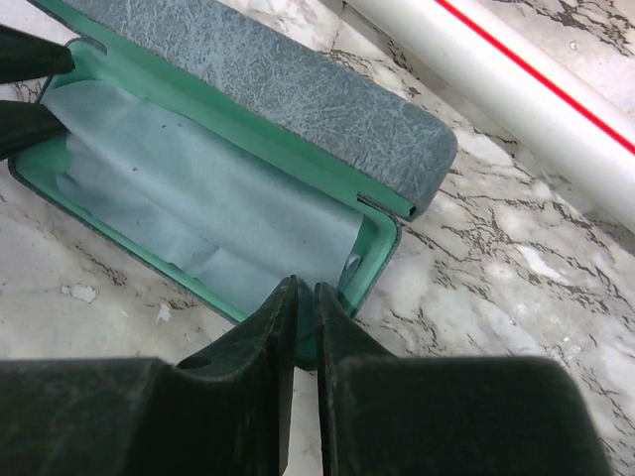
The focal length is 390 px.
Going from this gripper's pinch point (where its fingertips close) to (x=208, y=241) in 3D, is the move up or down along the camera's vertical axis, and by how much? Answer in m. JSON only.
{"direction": "up", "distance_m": 0.019}

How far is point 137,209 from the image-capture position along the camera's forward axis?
163 millimetres

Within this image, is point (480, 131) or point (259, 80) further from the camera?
point (480, 131)

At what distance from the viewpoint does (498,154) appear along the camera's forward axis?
148 mm

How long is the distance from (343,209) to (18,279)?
0.534 feet

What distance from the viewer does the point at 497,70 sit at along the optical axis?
124 mm

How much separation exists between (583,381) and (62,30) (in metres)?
0.270

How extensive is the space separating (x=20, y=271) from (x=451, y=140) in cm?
20.6

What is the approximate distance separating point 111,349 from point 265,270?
87 millimetres

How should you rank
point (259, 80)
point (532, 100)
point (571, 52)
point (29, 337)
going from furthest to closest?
point (29, 337)
point (571, 52)
point (532, 100)
point (259, 80)

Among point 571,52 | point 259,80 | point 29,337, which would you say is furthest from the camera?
point 29,337

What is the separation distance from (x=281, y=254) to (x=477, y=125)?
3.57 inches

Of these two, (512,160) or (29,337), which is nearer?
(512,160)

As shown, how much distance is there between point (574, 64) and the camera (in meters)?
0.143

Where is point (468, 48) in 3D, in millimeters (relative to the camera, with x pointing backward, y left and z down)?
(-125, -48, -63)

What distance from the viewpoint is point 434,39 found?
130mm

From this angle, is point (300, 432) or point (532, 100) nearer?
point (532, 100)

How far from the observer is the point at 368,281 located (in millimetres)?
146

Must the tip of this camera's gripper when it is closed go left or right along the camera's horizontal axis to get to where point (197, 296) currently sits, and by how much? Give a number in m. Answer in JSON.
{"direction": "left", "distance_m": 0.042}

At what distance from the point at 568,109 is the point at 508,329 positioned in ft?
0.262

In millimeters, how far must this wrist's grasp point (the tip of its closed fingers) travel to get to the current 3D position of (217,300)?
35

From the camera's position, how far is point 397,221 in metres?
0.140

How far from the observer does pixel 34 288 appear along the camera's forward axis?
0.603 ft

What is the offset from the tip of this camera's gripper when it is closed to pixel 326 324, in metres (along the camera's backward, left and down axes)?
(0.051, -0.007, 0.002)

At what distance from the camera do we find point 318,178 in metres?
0.140

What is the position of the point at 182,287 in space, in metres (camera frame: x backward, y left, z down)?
(-0.153, 0.055, 0.018)

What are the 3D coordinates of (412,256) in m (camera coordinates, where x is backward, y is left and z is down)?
(-0.154, -0.036, 0.006)
